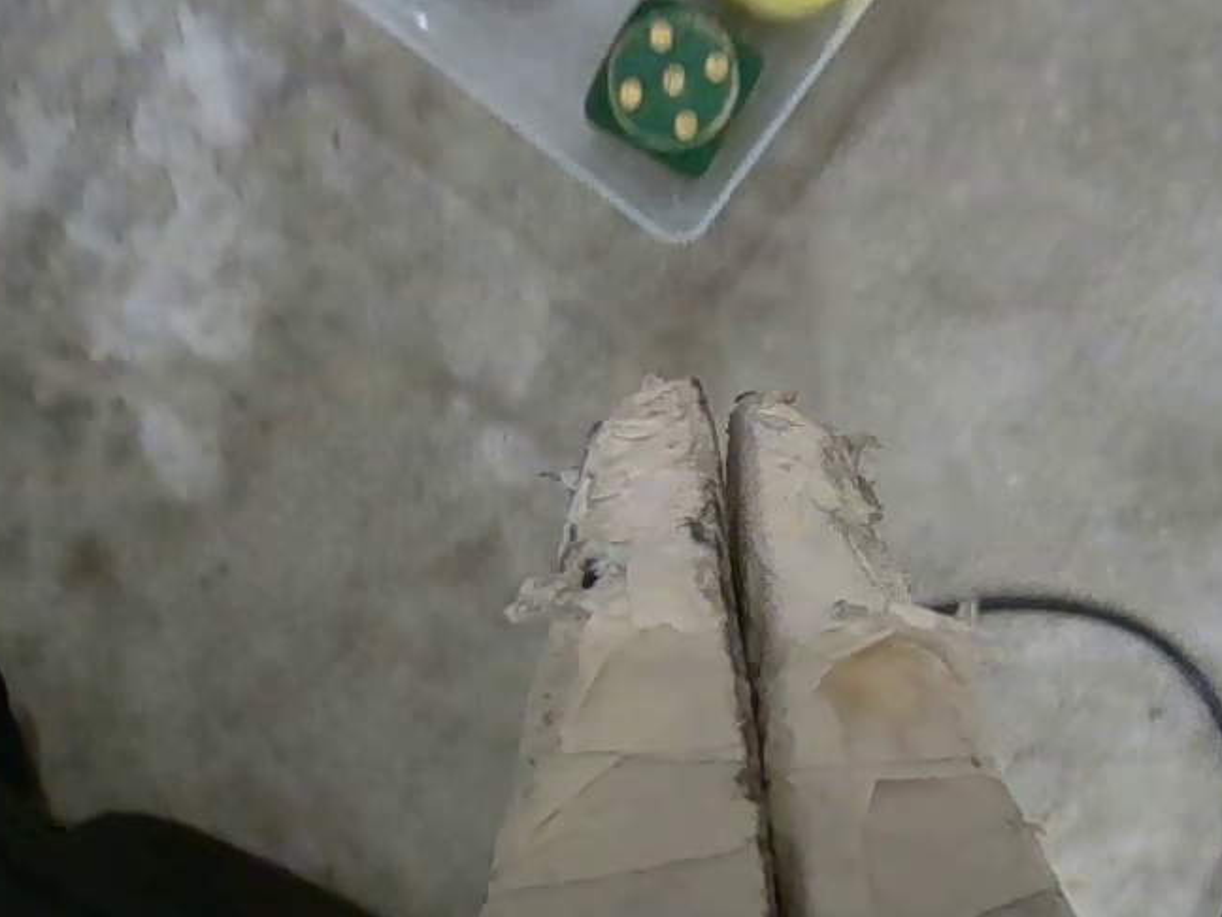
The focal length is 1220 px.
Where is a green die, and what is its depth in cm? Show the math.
Location: (674, 85)
Edges: (636, 147), (710, 14)
Apparent span = sqrt((710 - 636)^2 + (147 - 14)^2) = 152 px
Real span ≈ 5.0 cm
Distance = focal length * real span / apparent span = 1220 * 5.0 / 152 = 40.1 cm
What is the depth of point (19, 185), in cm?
48.5
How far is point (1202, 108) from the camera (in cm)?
45.5
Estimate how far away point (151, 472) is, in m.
0.507
